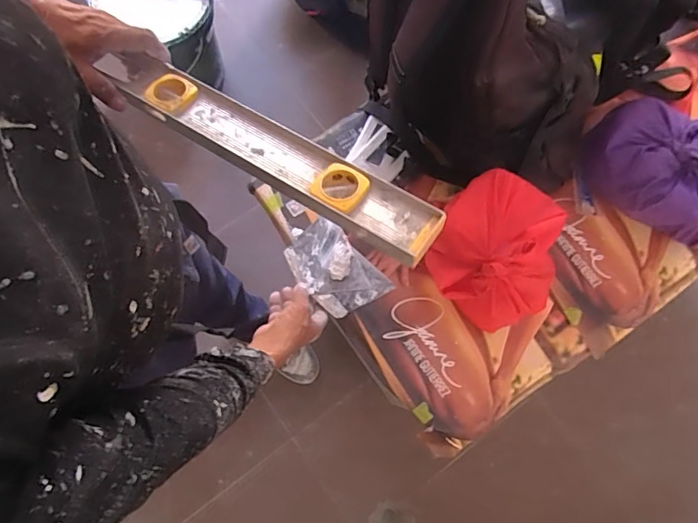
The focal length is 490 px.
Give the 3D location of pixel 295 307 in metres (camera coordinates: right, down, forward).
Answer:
(-0.074, 0.064, 0.688)

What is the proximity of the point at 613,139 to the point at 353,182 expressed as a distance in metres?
0.487

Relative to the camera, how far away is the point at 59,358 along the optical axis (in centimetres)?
25.7

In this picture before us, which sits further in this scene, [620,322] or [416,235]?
[620,322]

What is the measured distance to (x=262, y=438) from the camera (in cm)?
140.9

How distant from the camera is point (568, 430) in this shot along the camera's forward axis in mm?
1480

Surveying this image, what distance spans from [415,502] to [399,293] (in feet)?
2.739

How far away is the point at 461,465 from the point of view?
1.388 meters

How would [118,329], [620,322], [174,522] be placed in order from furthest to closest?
[174,522]
[620,322]
[118,329]

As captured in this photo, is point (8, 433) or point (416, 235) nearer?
point (8, 433)

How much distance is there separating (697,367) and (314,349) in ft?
3.910

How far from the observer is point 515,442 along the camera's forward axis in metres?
1.432

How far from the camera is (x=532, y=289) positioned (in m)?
0.648

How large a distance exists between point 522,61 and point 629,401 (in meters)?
1.366

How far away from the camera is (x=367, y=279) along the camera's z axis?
0.787 meters

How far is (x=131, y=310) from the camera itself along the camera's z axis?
38.4 centimetres

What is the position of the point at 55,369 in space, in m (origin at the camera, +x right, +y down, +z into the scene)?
(-0.151, 0.056, 0.254)

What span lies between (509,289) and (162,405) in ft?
1.390

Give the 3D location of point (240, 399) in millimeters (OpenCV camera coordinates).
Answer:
(-113, 144, 514)

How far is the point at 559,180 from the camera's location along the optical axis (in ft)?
2.706

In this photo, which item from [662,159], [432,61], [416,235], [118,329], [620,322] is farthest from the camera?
[620,322]

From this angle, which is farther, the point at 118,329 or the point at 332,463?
the point at 332,463

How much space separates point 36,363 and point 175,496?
52.57 inches
